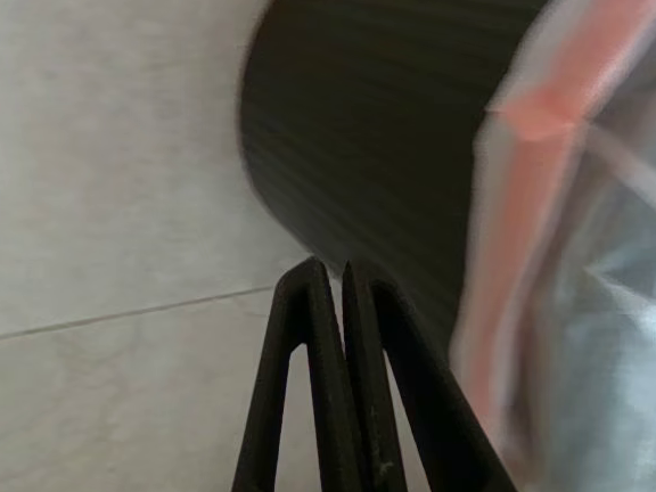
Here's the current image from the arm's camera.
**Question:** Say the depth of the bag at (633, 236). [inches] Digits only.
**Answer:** 7.0

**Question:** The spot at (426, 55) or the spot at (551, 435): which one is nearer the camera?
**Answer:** spot at (551, 435)

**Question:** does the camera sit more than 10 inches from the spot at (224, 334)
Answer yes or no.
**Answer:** yes

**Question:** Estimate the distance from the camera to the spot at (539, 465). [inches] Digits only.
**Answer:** 8.3

